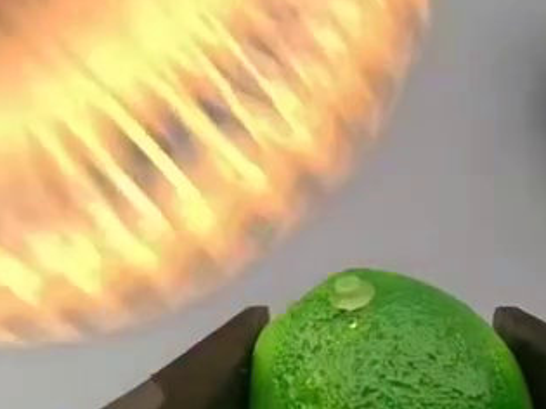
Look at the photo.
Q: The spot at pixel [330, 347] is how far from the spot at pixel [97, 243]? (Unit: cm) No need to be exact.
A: 15cm
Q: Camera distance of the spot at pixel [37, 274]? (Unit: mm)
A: 207mm
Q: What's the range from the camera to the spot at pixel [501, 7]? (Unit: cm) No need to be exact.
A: 22cm
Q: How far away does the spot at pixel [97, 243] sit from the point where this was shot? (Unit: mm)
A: 208mm
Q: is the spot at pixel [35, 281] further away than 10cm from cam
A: yes
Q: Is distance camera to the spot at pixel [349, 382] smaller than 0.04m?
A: no
